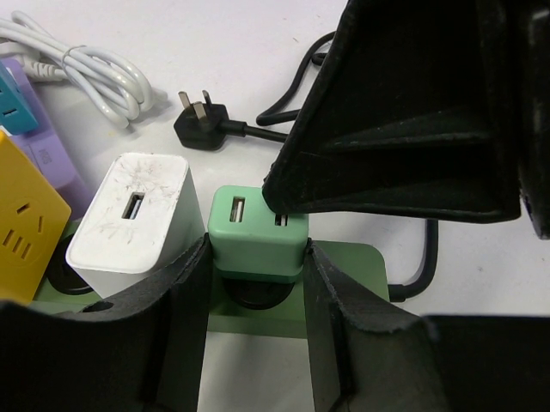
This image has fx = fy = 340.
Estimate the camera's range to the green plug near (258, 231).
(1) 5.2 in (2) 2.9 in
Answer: 1
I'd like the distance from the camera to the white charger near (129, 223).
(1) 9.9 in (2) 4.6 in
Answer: 2
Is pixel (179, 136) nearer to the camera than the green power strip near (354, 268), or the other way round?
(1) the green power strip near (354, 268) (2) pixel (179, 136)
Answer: 1
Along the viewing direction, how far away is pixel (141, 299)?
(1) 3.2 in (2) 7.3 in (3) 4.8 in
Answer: 1
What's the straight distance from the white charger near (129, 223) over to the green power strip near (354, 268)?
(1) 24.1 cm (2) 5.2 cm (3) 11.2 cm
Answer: 3
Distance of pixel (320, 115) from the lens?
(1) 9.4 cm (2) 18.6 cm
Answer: 1
